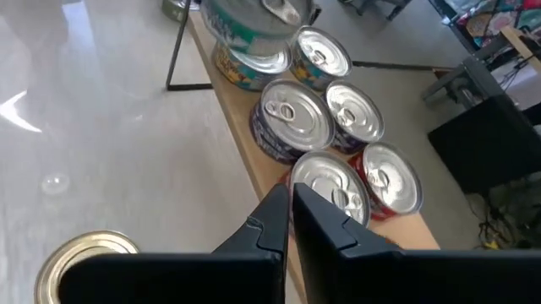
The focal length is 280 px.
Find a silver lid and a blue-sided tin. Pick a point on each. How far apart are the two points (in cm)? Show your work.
Silver lid: pixel (297, 115), depth: about 28.0 cm
Blue-sided tin: pixel (356, 113), depth: about 32.5 cm
Offset in the image plane: about 7.4 cm
Depth offset = 32.5 - 28.0 = 4.5 cm
Straight-line distance = sqrt(offset in the image plane^2 + depth offset^2) = sqrt(7.4^2 + 4.5^2) = 8.7 cm
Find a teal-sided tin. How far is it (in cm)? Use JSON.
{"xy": [254, 25], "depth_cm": 24.7}
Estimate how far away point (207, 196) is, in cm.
38.2
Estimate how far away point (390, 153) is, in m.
0.316
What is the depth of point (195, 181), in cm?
38.6
